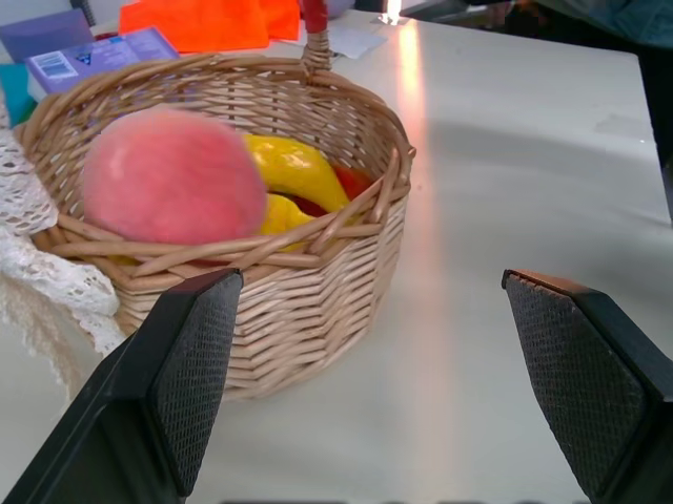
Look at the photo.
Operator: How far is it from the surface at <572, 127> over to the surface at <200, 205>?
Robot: 0.449 m
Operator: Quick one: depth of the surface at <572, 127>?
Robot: 0.456 m
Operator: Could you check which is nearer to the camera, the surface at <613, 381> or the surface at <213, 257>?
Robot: the surface at <613, 381>
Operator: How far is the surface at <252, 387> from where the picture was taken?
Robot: 0.207 m
